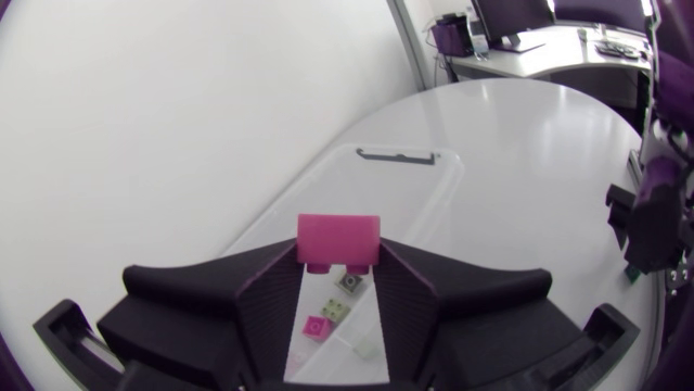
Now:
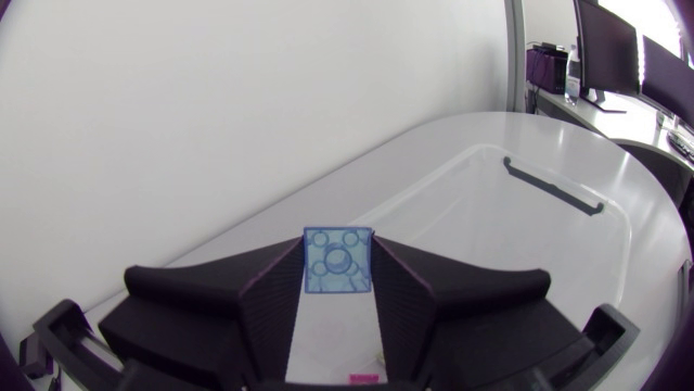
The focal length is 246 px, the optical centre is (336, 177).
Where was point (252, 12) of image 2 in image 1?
[174, 99]
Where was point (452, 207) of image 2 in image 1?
[330, 196]
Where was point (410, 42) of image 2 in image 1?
[308, 70]
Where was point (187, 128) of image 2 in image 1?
[156, 200]
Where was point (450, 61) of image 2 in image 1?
[353, 69]
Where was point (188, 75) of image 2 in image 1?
[144, 162]
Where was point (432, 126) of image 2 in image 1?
[350, 132]
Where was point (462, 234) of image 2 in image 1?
[352, 211]
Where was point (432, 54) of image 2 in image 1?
[332, 71]
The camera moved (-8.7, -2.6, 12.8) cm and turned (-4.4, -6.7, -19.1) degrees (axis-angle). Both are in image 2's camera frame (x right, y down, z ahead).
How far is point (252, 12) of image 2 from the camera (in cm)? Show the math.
Match in image 1: (174, 99)
Lens distortion: too large to triangulate
Depth by eye ≈ 35.2 cm
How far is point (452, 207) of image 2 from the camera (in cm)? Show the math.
Match in image 1: (330, 196)
Lens distortion: too large to triangulate
Depth by eye ≈ 22.0 cm
